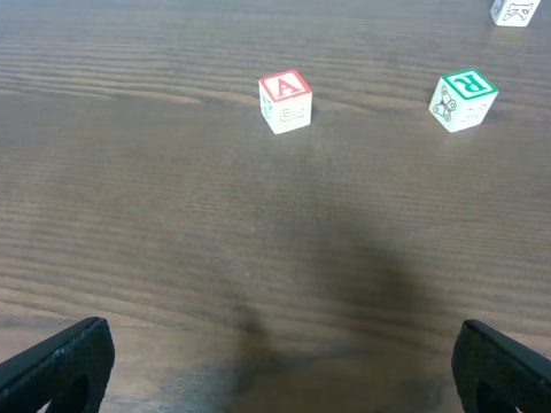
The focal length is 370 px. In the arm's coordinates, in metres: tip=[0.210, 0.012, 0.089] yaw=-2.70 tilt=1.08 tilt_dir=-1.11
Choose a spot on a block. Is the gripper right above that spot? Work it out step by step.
Block: pixel (285, 102)
Where the gripper would land: (279, 400)
Error right in the picture ≈ 0.002 m
Error up in the picture ≈ 0.179 m
Picture right, in the arm's axes = (cos(yaw), sin(yaw)) = (cos(-2.70), sin(-2.70)) = (-0.904, -0.427)
Picture up, in the arm's axes = (-sin(yaw), cos(yaw)) = (0.427, -0.904)
Move = error right × picture right + error up × picture up = 0.002 × (-0.904, -0.427) + 0.179 × (0.427, -0.904) = (0.075, -0.163) m
Target = tip + move = (0.210, 0.012) + (0.075, -0.163) = (0.285, -0.151) m
Distance to move = √(0.075² + (-0.163)²) = 0.179 m
Lined up (within 0.02 m)? 0.179 ≥ 0.02, so no
